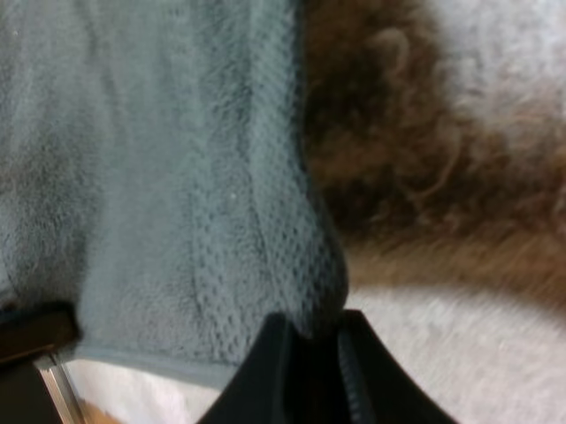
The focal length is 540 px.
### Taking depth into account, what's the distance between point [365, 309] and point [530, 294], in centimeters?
The distance from point [365, 309] to point [530, 294] is 6.1cm.

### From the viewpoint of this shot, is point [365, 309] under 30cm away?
yes

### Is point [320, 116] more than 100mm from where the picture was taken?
yes

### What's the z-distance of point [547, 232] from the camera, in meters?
Point [547, 232] lies at roughly 0.125m from the camera.

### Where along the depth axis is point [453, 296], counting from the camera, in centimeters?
The distance from the camera to point [453, 296] is 15.4cm.

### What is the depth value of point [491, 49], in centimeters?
The z-distance from the camera to point [491, 49] is 12.0cm.

